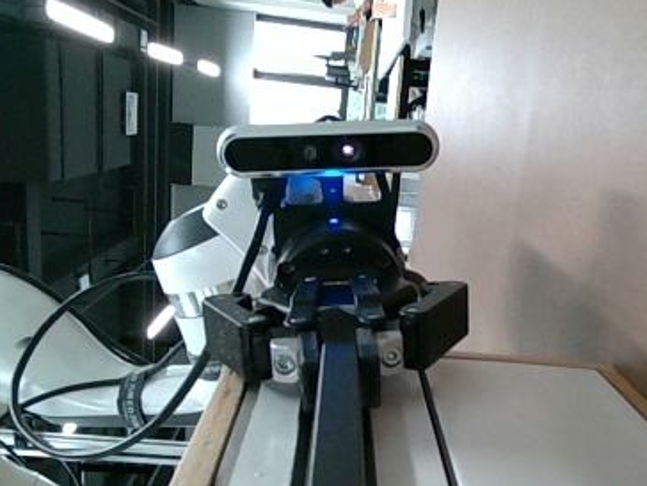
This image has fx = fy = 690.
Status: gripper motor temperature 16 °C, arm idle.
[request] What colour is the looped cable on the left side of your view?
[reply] The looped cable is black.
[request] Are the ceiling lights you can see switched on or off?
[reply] The ceiling lights are switched on.
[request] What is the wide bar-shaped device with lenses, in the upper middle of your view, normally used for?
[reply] It is a camera, normally used for capturing images of what is in front of it.
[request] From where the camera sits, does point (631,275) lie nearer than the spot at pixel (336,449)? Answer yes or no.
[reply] no
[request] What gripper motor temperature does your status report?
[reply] The status reports a gripper motor temperature of 16 °C.
